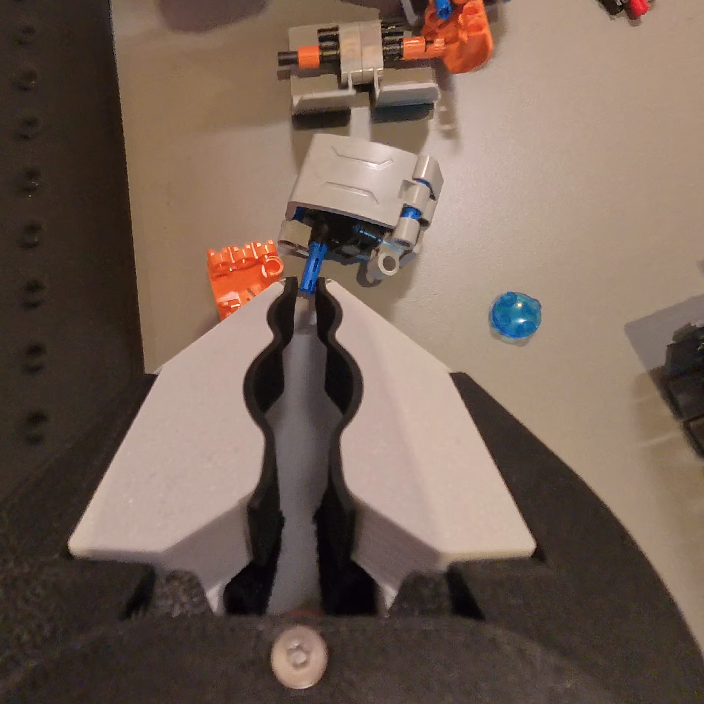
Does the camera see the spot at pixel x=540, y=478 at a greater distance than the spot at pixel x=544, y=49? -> No.
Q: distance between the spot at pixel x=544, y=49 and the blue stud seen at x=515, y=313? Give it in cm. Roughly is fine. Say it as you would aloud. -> Eleven centimetres.
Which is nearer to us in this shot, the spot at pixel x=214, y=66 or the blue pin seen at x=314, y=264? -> The blue pin seen at x=314, y=264.
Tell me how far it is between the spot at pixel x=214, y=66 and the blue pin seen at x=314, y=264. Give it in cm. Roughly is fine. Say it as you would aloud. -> Eleven centimetres.
